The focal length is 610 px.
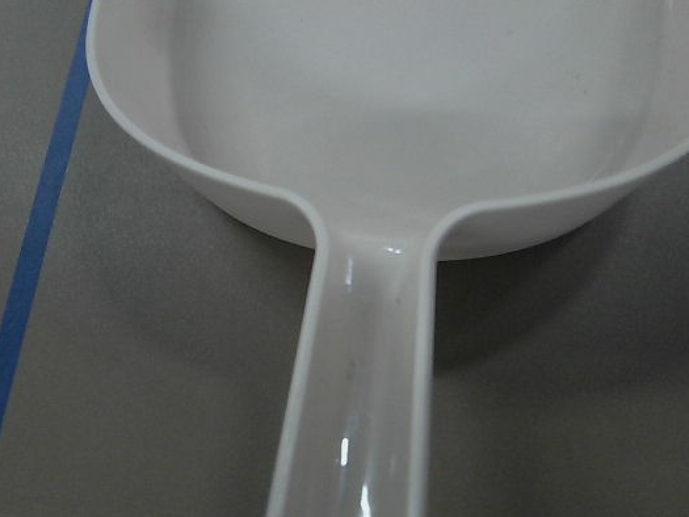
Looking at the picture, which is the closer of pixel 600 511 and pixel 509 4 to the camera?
pixel 600 511

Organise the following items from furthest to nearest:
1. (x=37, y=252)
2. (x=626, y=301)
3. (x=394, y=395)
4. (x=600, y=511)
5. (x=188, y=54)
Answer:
(x=188, y=54) → (x=37, y=252) → (x=626, y=301) → (x=600, y=511) → (x=394, y=395)

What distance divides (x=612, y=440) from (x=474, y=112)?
0.415ft

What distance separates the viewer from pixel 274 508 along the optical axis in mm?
132

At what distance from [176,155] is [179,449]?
0.326 ft

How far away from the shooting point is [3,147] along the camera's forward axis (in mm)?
251

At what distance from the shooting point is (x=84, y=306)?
0.224 meters

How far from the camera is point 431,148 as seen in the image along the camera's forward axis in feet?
0.763

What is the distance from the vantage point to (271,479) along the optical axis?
19.8 centimetres

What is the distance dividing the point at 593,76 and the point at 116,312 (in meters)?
0.202

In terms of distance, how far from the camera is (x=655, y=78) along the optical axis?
231 mm

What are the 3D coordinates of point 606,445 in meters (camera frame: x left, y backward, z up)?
(-0.083, -0.193, -0.059)

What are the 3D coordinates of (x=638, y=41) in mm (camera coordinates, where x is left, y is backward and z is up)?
(-116, -240, 86)

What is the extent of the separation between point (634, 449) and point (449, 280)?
0.258 feet

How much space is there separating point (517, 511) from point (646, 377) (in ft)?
0.198

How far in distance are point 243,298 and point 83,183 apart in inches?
3.29

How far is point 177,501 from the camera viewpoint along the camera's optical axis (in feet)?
0.649

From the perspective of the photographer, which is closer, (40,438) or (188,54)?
(40,438)

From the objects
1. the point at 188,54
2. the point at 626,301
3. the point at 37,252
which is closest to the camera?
the point at 626,301

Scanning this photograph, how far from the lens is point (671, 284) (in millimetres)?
208

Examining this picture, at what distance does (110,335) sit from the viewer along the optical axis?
0.219 meters

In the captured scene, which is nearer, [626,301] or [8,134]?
[626,301]

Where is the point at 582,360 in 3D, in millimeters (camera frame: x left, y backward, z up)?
(-78, -202, -34)
